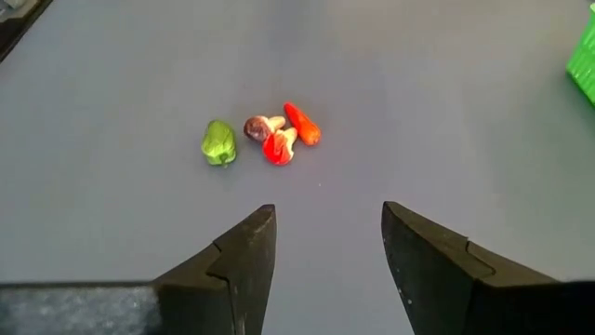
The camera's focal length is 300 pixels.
If the camera pans steadily, which direction, left or right, makes the green basket at <577, 60> drop out of view soonest? Return JSON.
Answer:
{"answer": "left"}
Which way, left or right in the image, would the green pepper at <218, 145> be shoved if the red pepper at <309, 130> were pushed straight into it? Return JSON.
Answer:
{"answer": "left"}
